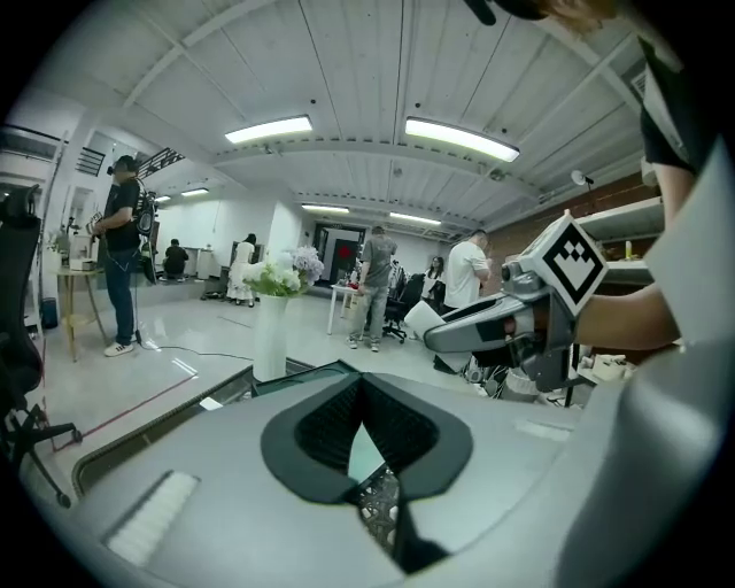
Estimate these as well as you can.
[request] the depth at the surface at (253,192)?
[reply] Depth: 3.42 m.
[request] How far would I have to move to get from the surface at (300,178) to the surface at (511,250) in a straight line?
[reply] Somewhere around 4.59 m.
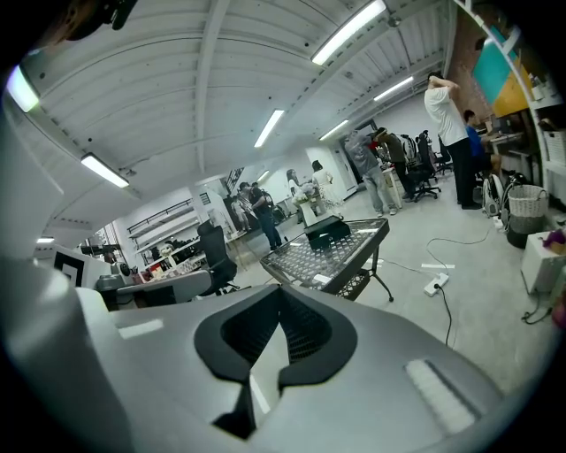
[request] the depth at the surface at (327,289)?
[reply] Depth: 0.41 m.
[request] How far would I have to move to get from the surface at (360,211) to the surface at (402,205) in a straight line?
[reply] Somewhere around 1.02 m.
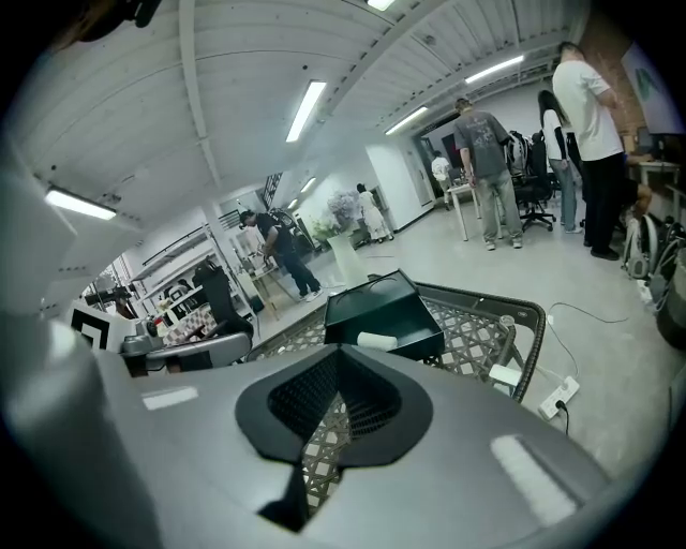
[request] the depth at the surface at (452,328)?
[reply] Depth: 0.30 m.
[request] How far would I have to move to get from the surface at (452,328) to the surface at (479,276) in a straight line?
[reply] Somewhere around 1.42 m.
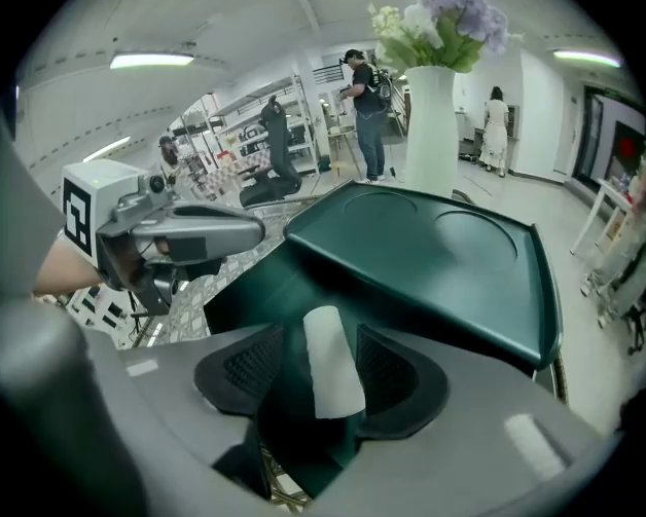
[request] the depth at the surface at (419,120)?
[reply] Depth: 0.16 m.
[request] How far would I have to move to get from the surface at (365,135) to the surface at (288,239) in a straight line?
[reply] Somewhere around 1.97 m.
